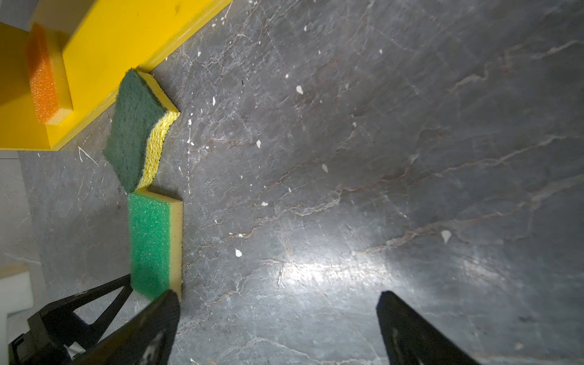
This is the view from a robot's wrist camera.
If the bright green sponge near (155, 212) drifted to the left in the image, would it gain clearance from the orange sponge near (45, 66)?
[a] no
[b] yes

a

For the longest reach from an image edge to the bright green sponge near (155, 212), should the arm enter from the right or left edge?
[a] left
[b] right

b

